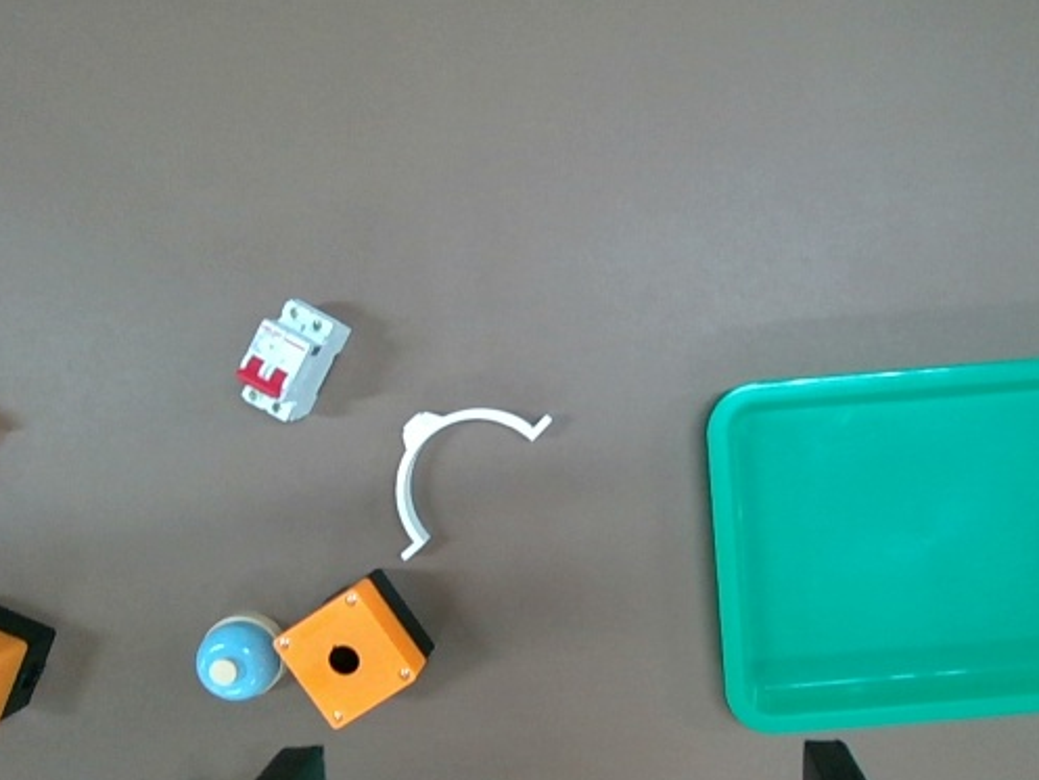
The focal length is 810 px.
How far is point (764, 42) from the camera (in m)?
0.571
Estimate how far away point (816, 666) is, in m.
0.629
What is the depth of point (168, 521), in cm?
62.1
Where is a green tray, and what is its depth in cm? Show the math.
Pixel: (945, 538)
Endpoints: (932, 370), (962, 715)
Size in the image = √((962 - 932)² + (715 - 370)²) = 346 px
Real size ≈ 26.3 cm
Depth = focal length · real size / size in the image = 810 · 26.3 / 346 = 61.6 cm
